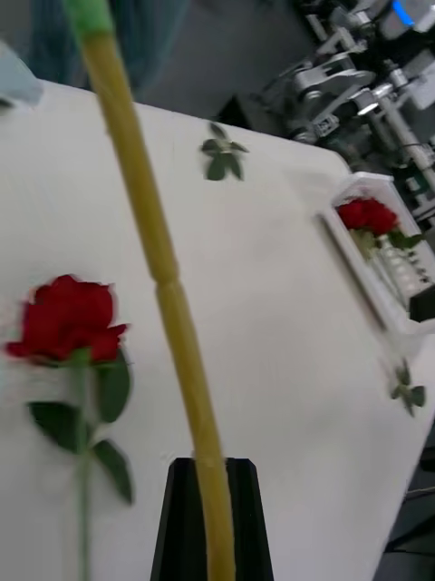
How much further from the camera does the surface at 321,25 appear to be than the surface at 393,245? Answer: ~180.7 in
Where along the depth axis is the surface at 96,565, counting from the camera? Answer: ~10.3 in
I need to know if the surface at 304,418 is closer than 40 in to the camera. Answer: yes
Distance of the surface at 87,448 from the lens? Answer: ~11.4 in
